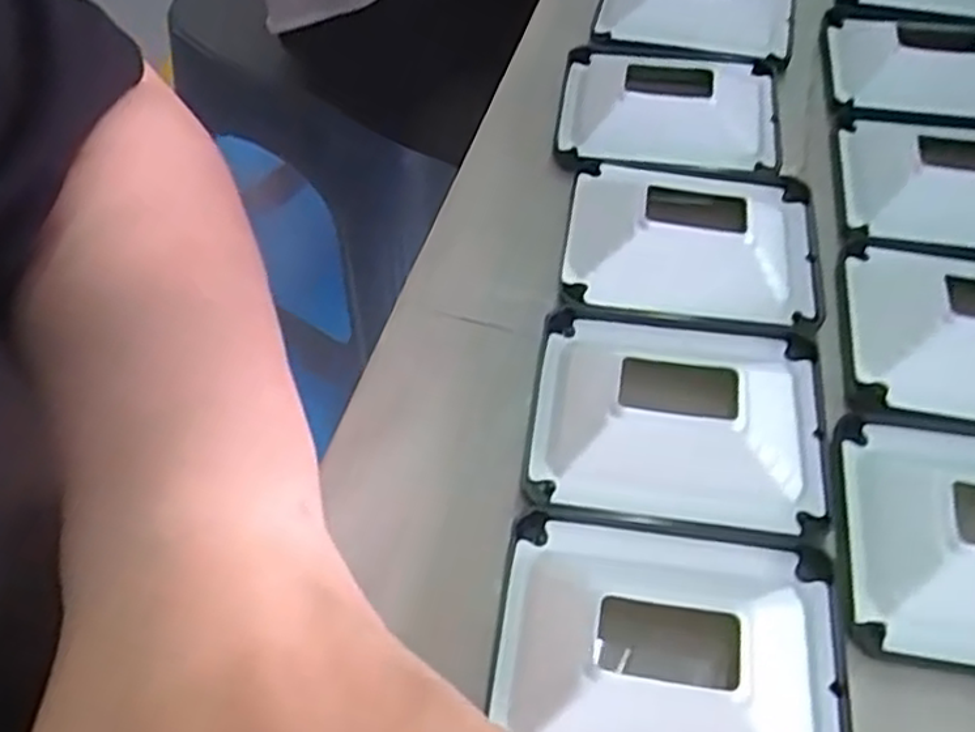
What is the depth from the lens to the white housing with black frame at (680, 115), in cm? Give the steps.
Edge pixels: (559, 103), (776, 122)
Real size across the line of sight ≈ 8.2 cm
Size in pixels = sqrt((776 - 559)^2 + (122 - 103)^2) = 218 px
Focal length ≈ 870 px
Depth = focal length * real size / size in pixels = 870 * 8.2 / 218 = 32.7 cm
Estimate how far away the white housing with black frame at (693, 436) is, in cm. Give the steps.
Edge pixels: (534, 405), (822, 445)
Real size across the line of sight ≈ 8.0 cm
Size in pixels = sqrt((822 - 534)^2 + (445 - 405)^2) = 291 px
Depth = focal length * real size / size in pixels = 870 * 8.0 / 291 = 23.9 cm
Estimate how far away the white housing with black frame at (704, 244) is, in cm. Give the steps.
Edge pixels: (566, 239), (816, 264)
Real size across the line of sight ≈ 8.1 cm
Size in pixels = sqrt((816 - 566)^2 + (264 - 239)^2) = 251 px
Depth = focal length * real size / size in pixels = 870 * 8.1 / 251 = 28.1 cm
